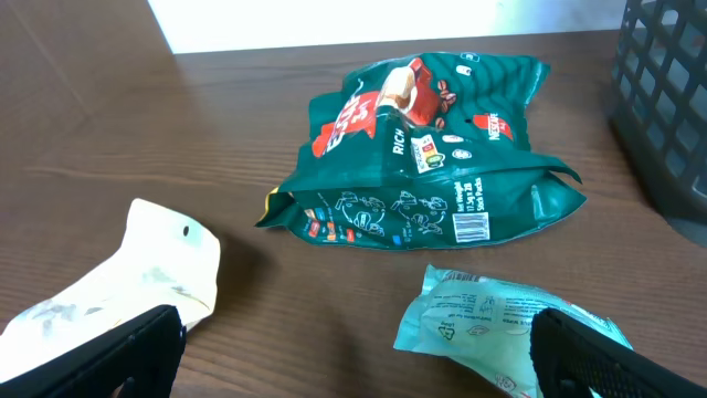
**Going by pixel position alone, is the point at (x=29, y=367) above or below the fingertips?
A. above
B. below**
B.

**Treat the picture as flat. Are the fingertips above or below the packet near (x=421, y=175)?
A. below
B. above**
A.

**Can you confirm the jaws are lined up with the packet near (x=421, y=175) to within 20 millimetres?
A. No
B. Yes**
A.

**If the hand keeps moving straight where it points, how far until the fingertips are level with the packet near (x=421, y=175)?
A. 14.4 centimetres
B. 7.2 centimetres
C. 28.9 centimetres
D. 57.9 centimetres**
A.

